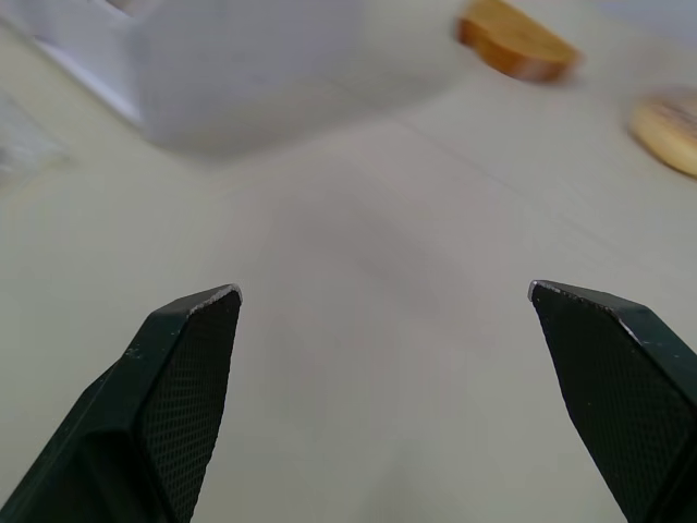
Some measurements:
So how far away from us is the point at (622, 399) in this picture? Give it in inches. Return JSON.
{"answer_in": 2.7}
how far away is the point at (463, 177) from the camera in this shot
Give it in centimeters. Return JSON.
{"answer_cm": 27.8}
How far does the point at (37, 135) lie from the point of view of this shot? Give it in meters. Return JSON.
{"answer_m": 0.233}
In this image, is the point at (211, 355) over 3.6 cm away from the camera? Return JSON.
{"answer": true}
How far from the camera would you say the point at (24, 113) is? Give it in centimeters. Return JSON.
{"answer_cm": 24.0}
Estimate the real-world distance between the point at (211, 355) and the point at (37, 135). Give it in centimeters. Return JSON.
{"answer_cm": 22.7}
